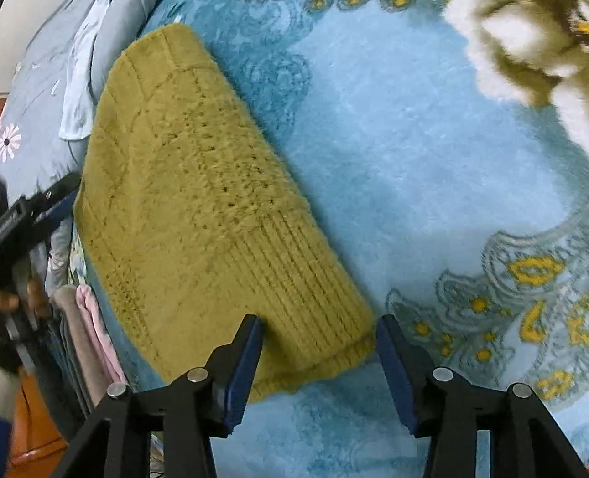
depth to point (484, 99) (cm) = 10.2
point (404, 388) depth value (cm) = 7.1
point (281, 82) ↔ point (436, 256) distance (cm) = 14.5
viewer distance to point (436, 256) (cm) = 13.0
point (109, 79) z-depth (cm) = 16.4
distance between point (285, 29) and point (484, 99) (cm) = 14.2
greater camera distance (point (285, 29), point (410, 254)) = point (285, 29)
